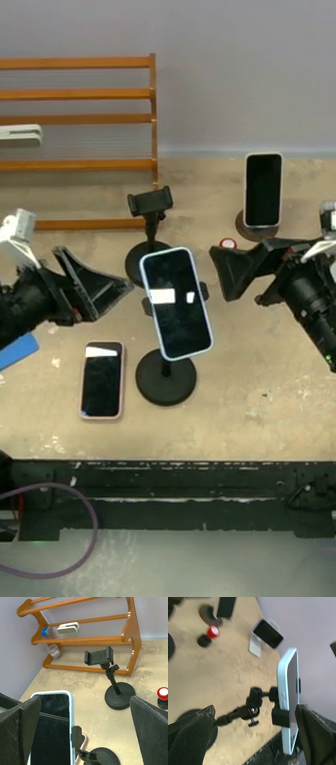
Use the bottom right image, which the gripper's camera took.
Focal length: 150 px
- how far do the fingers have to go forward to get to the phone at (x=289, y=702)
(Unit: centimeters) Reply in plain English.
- Along the tool axis, the phone at (x=289, y=702) sits beyond the tool tip by 3 cm.
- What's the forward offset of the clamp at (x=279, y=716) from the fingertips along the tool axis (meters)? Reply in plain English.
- Counting only the direction the gripper points, the clamp at (x=279, y=716) is ahead of the jaw tips by 0.01 m.
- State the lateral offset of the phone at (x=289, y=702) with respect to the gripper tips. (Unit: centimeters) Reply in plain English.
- Centering the tool tip on the phone at (x=289, y=702) calls for a sideways translation of 4 cm right.
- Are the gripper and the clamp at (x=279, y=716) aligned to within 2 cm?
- No.
